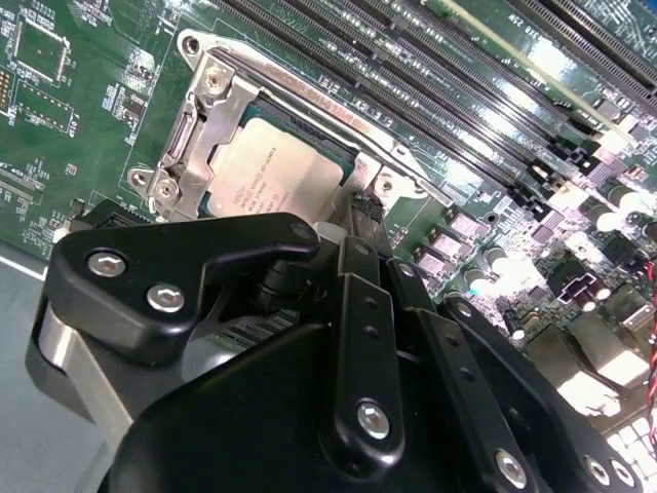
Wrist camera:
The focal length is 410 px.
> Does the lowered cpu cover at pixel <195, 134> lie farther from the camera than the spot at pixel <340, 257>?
Yes.
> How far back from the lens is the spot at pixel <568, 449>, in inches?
3.2 inches.
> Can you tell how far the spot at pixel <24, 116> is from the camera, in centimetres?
15.0 centimetres.
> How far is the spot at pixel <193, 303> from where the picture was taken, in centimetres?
7.3 centimetres.
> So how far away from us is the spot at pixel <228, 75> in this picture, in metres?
0.133 metres.
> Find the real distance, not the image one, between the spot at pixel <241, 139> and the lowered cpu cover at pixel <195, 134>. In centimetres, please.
1.7 centimetres.
